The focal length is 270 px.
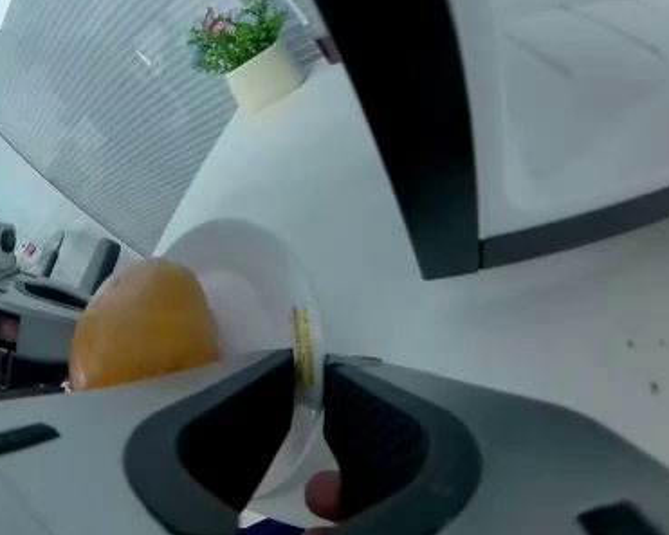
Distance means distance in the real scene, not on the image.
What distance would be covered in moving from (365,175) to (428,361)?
0.131 metres

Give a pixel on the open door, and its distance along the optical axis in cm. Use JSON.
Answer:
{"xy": [395, 33], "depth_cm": 3.6}

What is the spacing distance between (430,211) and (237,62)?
430mm

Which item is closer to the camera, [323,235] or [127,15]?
[323,235]

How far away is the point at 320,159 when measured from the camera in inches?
8.83

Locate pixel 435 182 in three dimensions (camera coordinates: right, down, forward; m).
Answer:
(0.026, -0.021, 0.066)

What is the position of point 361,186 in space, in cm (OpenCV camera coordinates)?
(1.9, -5.6, 18.3)

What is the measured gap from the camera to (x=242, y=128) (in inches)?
14.42

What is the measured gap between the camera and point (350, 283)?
0.148m

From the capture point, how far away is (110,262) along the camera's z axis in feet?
1.194

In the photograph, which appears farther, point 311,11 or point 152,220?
point 152,220

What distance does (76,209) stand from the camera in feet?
2.902

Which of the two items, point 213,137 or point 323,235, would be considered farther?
point 213,137

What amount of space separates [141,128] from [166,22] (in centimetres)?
31.8

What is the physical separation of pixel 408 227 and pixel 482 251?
3.1 centimetres

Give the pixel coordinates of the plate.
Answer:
(240, 267)

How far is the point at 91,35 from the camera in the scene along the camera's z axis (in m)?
0.324

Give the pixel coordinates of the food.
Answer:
(145, 325)

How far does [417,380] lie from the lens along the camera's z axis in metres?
0.082

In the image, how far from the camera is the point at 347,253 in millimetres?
159
